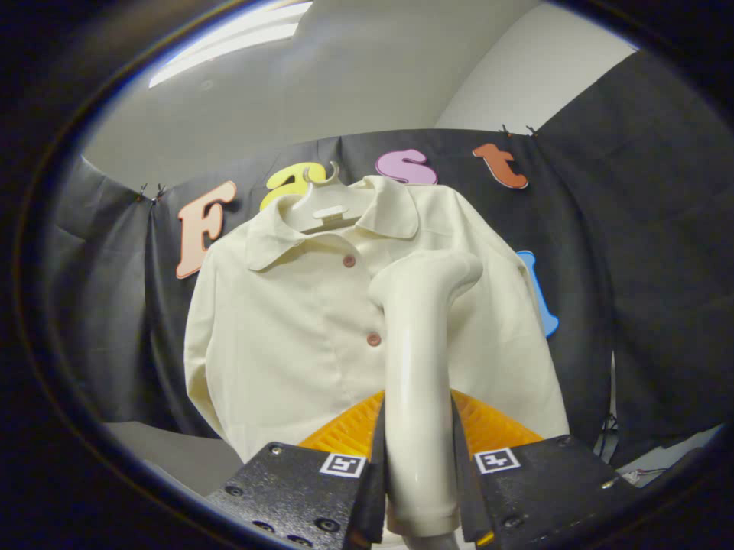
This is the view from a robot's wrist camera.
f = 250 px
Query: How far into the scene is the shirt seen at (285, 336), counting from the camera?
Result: 249 millimetres
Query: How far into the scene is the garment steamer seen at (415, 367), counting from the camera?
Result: 111 millimetres
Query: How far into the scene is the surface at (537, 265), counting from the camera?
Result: 638 millimetres
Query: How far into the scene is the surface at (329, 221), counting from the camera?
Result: 317 millimetres
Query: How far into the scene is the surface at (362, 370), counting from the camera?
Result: 232 millimetres
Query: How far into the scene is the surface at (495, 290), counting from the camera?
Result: 266 millimetres
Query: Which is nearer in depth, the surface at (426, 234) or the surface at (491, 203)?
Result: the surface at (426, 234)
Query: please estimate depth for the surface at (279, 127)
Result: 1760 millimetres
